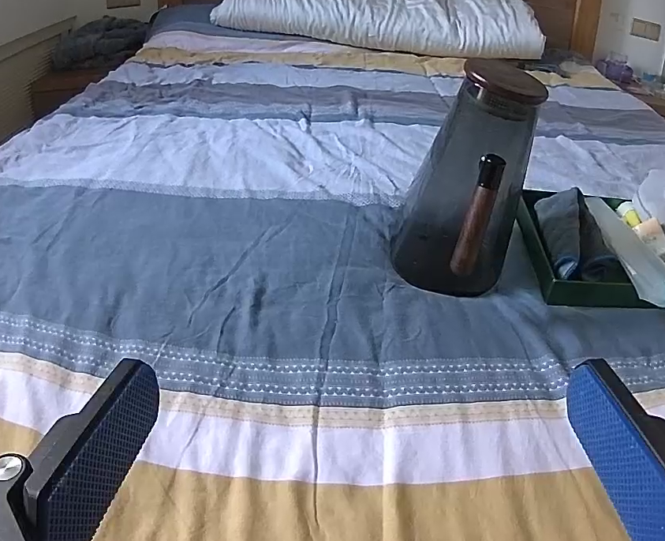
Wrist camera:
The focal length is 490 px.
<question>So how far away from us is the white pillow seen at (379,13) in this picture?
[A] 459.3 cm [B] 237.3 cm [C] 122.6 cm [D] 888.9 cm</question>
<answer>C</answer>
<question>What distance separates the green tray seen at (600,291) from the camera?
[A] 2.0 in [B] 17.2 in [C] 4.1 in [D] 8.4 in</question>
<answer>B</answer>
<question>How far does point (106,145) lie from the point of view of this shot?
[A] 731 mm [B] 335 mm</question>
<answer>A</answer>
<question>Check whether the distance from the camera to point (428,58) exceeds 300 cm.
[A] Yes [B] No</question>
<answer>B</answer>
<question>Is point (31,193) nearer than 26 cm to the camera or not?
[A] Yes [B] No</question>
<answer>B</answer>
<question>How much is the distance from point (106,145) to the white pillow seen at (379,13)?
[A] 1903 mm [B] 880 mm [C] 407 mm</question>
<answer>B</answer>
